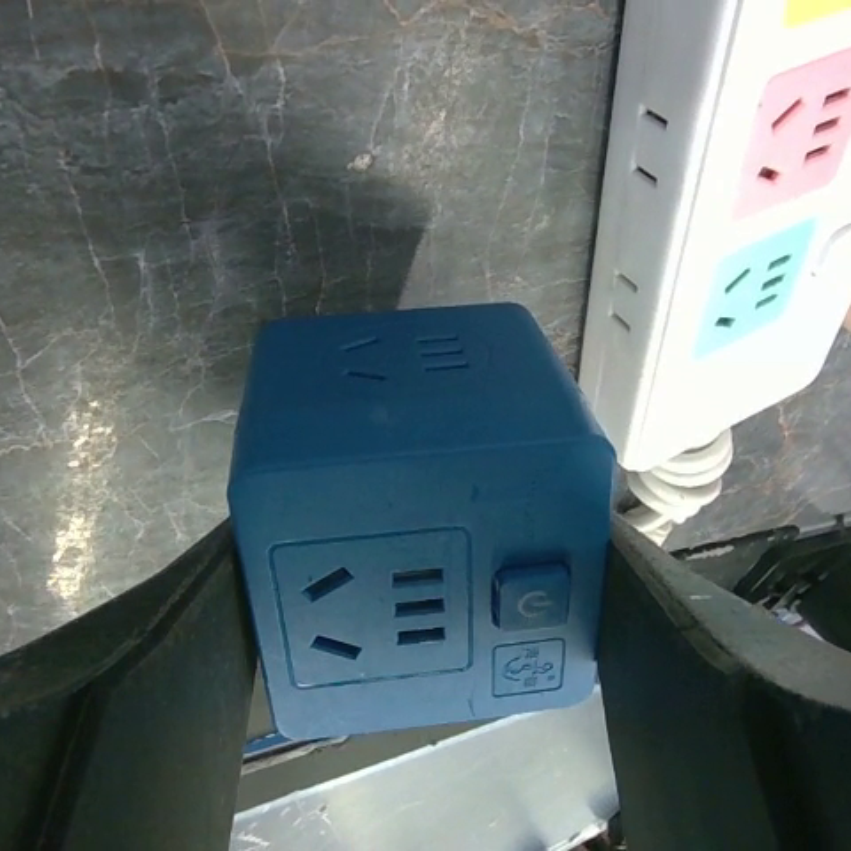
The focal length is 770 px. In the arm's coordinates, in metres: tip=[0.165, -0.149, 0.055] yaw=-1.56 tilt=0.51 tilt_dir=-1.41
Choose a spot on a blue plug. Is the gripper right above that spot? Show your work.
Blue plug: pixel (422, 483)
Going straight down, the gripper lands at: (427, 523)
Error right in the picture ≈ -0.009 m
Error up in the picture ≈ 0.035 m
Picture right, in the arm's axes = (cos(yaw), sin(yaw)) = (cos(-1.56), sin(-1.56)) = (0.011, -1.000)
Picture up, in the arm's axes = (-sin(yaw), cos(yaw)) = (1.000, 0.011)
Move = error right × picture right + error up × picture up = -0.009 × (0.011, -1.000) + 0.035 × (1.000, 0.011) = (0.035, 0.009) m
Target = tip + move = (0.165, -0.149) + (0.035, 0.009) = (0.200, -0.140) m
Distance to move = √(0.035² + 0.009²) = 0.036 m
Lined up (within 0.02 m)? 0.036 ≥ 0.02, so no
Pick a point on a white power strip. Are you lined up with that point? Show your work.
White power strip: pixel (752, 194)
Going straight down, the gripper lands at: (427, 523)
Error right in the picture ≈ 0.091 m
Error up in the picture ≈ 0.036 m
Picture right, in the arm's axes = (cos(yaw), sin(yaw)) = (cos(-1.56), sin(-1.56)) = (0.011, -1.000)
Picture up, in the arm's axes = (-sin(yaw), cos(yaw)) = (1.000, 0.011)
Move = error right × picture right + error up × picture up = 0.091 × (0.011, -1.000) + 0.036 × (1.000, 0.011) = (0.037, -0.091) m
Target = tip + move = (0.165, -0.149) + (0.037, -0.091) = (0.202, -0.240) m
Distance to move = √(0.037² + (-0.091)²) = 0.098 m
Lined up (within 0.02 m)? 0.098 ≥ 0.02, so no
